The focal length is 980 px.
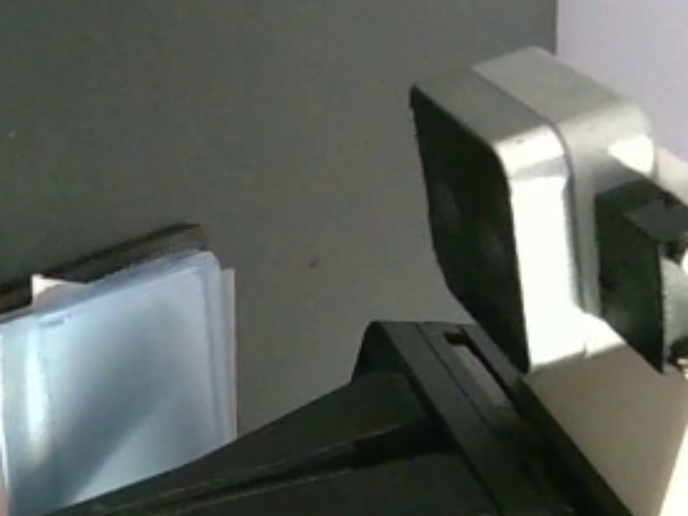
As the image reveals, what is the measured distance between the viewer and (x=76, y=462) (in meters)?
0.18

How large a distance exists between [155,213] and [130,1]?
4.5cm

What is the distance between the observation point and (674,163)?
5.90 inches

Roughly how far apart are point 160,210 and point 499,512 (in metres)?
0.10

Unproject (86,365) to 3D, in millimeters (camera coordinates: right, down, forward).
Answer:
(-49, 20, 180)

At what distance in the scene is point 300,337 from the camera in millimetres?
294

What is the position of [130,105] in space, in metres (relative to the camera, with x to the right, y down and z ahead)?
(-0.045, -0.032, 0.206)

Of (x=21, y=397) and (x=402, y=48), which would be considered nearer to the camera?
(x=21, y=397)

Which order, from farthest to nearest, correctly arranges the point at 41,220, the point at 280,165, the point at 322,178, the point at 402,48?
the point at 402,48 > the point at 322,178 > the point at 280,165 > the point at 41,220

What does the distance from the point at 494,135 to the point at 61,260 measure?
0.282 ft

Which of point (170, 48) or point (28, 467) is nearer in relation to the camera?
point (28, 467)

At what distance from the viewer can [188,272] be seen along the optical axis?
21.0 centimetres

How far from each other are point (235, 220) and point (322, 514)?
0.11 m

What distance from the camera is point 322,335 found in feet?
1.01

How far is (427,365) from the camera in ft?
0.65

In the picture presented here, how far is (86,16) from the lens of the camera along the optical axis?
0.626ft

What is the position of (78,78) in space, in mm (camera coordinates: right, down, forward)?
(-51, -35, 189)

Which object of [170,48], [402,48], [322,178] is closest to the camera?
[170,48]

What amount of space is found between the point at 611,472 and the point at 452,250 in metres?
0.05

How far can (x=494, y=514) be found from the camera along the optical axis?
6.17 inches

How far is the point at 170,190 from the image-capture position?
22.2 cm

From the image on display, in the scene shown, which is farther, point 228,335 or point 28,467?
point 228,335
